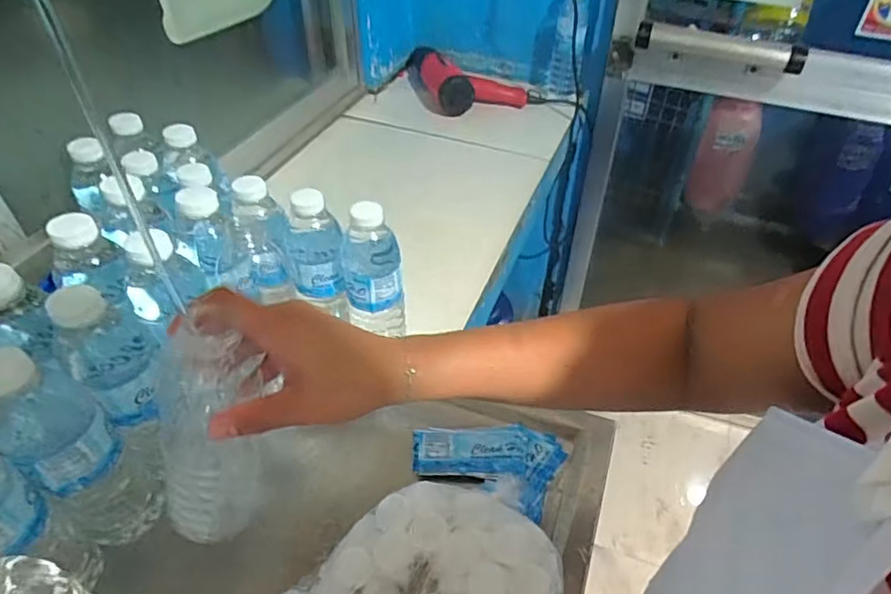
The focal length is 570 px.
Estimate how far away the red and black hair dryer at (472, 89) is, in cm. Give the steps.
Edge pixels: (408, 60), (525, 106)
True span ≈ 25.9 cm
Span in the image = √((525 − 408)² + (106 − 60)²) = 126 px
Depth = focal length × true span ÷ span in the image = 570 × 25.9 ÷ 126 = 117.2 cm
